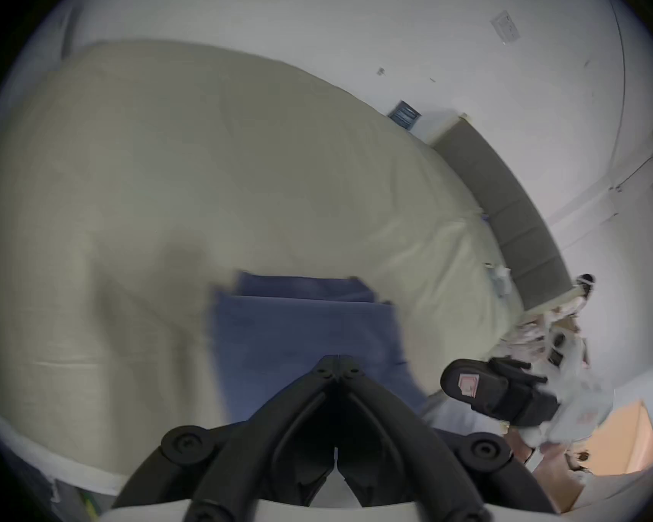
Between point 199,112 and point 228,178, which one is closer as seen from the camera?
point 228,178

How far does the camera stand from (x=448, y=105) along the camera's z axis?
0.969 m

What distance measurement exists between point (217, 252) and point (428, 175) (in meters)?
0.859

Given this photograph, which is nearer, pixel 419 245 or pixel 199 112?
pixel 199 112

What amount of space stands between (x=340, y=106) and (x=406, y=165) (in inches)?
13.86

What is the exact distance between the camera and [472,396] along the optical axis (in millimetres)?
156

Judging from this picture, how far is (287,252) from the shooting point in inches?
10.33

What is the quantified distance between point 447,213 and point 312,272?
637mm

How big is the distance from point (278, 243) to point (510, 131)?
2035mm

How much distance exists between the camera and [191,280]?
0.614ft

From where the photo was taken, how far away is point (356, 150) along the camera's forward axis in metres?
0.527

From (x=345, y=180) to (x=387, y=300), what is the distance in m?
0.252

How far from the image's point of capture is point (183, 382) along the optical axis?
0.141 meters

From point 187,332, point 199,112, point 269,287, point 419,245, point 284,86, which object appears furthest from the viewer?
point 284,86

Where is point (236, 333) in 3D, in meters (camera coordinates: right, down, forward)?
(-0.085, 0.066, 0.185)

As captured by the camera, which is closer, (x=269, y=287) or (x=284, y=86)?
(x=269, y=287)

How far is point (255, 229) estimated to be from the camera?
0.833 ft

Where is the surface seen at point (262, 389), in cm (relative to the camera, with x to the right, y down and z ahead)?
(-6.1, 11.8, 17.2)

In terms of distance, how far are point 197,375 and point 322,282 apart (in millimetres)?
174

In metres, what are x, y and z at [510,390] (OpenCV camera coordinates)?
(0.172, 0.123, 0.129)

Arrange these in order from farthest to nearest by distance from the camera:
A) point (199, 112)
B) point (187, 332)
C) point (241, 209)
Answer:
point (199, 112), point (241, 209), point (187, 332)

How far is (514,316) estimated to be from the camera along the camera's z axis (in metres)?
0.659

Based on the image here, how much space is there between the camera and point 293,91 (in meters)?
0.561
